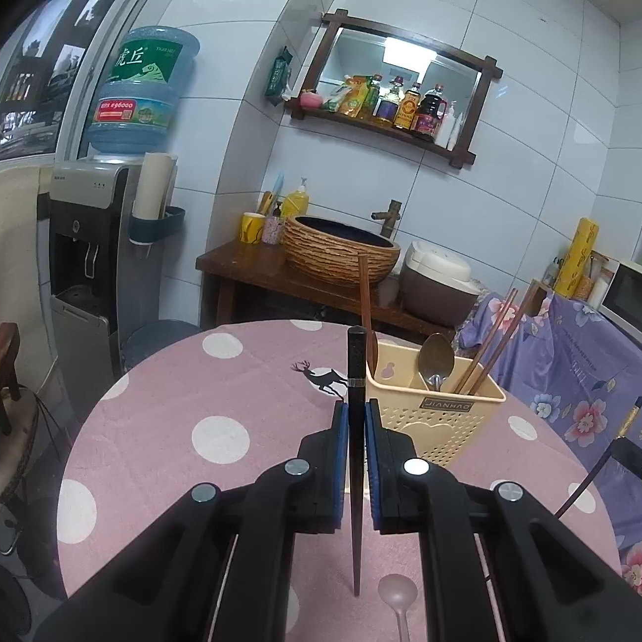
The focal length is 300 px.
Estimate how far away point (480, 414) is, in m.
0.26
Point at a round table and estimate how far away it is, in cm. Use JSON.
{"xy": [218, 395], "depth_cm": 36.5}
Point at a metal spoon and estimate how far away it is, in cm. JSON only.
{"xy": [434, 357], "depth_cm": 29.1}
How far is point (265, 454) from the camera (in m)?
0.31
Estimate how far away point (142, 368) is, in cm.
34.7
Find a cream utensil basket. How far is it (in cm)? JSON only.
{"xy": [434, 415], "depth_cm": 25.2}
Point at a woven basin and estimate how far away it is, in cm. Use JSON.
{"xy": [341, 249], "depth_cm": 80.2}
